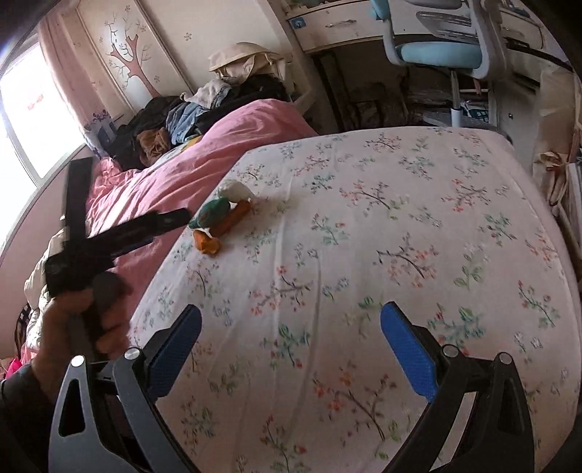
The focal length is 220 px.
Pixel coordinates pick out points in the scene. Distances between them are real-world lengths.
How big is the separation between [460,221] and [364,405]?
6.80 inches

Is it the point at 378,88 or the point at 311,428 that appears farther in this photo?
the point at 378,88

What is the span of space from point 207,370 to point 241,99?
78.2 centimetres

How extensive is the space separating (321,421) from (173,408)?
0.139 m

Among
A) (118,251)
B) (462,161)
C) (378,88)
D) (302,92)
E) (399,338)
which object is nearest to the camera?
(399,338)

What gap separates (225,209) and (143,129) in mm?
1147

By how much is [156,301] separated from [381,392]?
0.273m

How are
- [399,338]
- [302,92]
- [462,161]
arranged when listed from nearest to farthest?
[399,338], [462,161], [302,92]

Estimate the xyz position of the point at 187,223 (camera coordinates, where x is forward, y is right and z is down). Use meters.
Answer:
(0.202, -0.101, -0.021)

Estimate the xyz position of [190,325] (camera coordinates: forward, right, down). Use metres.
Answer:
(0.091, -0.047, 0.037)

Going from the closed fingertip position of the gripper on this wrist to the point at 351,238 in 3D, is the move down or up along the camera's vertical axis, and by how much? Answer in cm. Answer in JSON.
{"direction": "up", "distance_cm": 4.2}

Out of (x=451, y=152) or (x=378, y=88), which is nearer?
(x=451, y=152)

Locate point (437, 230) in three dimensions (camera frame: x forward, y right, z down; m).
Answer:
(0.170, 0.131, -0.013)

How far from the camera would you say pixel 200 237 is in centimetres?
27.0

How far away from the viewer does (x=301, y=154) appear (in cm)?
34.1

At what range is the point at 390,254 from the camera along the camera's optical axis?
0.177 meters

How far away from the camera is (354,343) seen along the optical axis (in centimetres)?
14.2

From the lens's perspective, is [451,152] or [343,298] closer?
[343,298]

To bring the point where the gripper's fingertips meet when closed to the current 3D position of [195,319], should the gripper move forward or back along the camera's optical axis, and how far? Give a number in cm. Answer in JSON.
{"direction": "back", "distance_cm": 3.2}

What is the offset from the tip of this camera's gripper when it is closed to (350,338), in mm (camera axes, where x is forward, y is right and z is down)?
(17, 41, 30)

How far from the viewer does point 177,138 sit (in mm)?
793

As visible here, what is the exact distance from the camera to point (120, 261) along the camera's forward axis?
0.295 metres

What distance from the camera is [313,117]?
90.6 cm

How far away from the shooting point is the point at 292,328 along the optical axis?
169 millimetres

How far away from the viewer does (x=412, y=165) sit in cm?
23.2

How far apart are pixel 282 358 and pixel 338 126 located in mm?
1204

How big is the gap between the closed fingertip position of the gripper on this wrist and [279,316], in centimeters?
5.7
